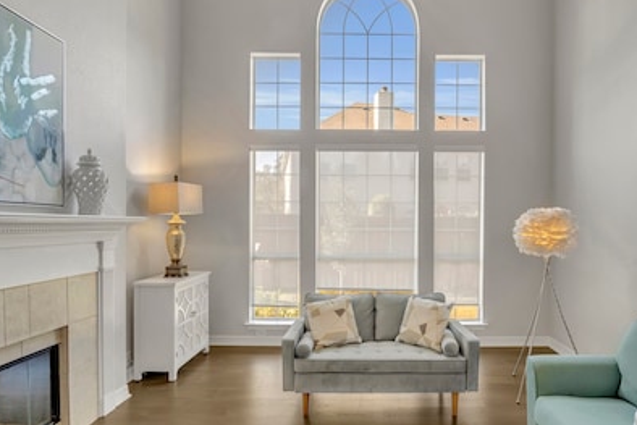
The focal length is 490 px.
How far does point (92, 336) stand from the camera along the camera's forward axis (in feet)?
12.2

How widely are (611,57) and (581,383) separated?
2821 mm

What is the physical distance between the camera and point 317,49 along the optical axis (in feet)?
18.6

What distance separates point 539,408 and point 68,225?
3040mm

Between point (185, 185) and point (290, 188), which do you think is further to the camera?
point (290, 188)

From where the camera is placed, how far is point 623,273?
12.2 ft

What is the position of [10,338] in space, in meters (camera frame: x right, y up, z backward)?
(-1.70, -0.71, -2.95)

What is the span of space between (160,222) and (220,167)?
918mm

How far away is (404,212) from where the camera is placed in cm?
556

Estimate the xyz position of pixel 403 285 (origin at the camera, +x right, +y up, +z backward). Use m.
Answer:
(0.99, -0.84, -5.56)

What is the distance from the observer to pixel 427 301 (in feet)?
12.8

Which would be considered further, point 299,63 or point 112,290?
point 299,63

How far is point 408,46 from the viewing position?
5.59m

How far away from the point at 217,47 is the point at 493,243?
3767 millimetres

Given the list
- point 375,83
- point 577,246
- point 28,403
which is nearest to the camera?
point 28,403

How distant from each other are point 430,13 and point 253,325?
4.01 metres

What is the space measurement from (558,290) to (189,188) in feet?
12.9

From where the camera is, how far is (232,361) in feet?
16.8

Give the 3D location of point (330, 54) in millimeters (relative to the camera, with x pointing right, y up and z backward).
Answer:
(161, 1795, -5697)

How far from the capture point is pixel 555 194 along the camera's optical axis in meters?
5.23

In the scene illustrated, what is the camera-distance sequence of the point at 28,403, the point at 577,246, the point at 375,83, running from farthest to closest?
1. the point at 375,83
2. the point at 577,246
3. the point at 28,403

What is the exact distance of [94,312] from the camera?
3.76 m

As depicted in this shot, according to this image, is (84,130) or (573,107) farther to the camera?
(573,107)
